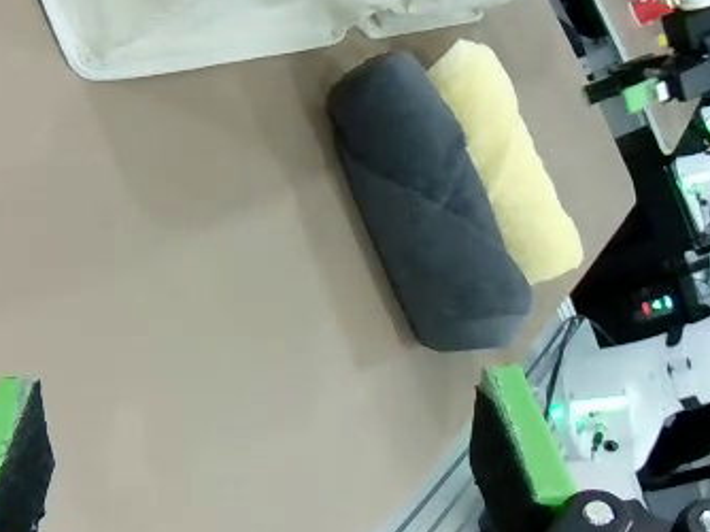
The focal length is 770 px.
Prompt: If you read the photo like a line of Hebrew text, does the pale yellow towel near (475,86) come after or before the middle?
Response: before

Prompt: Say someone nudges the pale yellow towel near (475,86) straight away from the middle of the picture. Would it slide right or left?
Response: right

